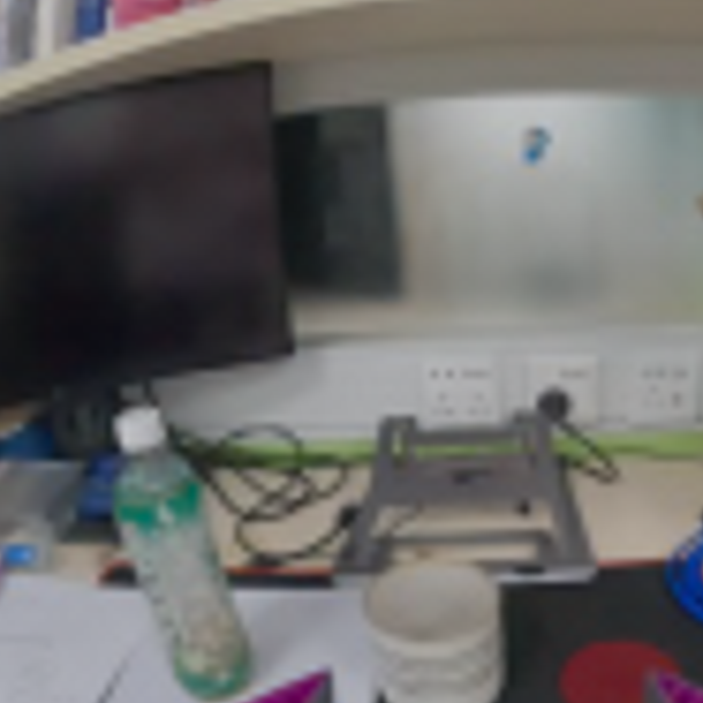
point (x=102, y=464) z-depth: 771 mm
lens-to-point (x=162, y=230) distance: 674 mm
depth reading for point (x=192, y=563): 399 mm
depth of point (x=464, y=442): 673 mm
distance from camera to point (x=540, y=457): 628 mm
